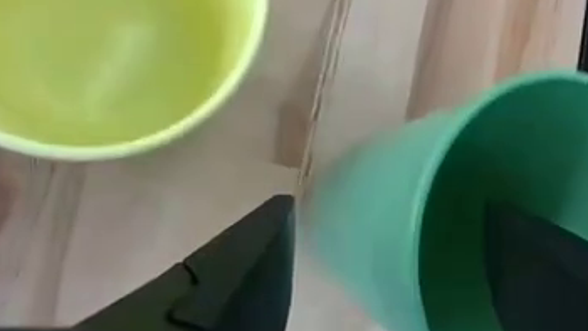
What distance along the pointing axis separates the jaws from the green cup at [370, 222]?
3.2 centimeters.
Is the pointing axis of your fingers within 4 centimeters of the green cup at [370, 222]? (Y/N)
Y.
